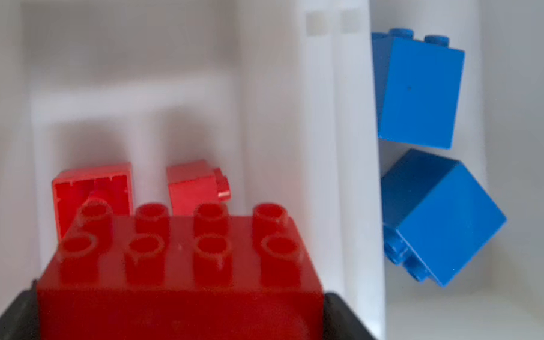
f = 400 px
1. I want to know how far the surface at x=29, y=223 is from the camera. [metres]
Approximately 0.164 m.
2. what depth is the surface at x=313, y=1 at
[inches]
Somewhere near 4.5 in.
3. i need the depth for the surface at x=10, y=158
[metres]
It's roughly 0.142 m from the lens.
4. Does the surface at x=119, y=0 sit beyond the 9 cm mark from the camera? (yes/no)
Yes
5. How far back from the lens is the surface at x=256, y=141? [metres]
I'd estimate 0.170 m.
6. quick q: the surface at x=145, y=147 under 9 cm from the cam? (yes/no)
No
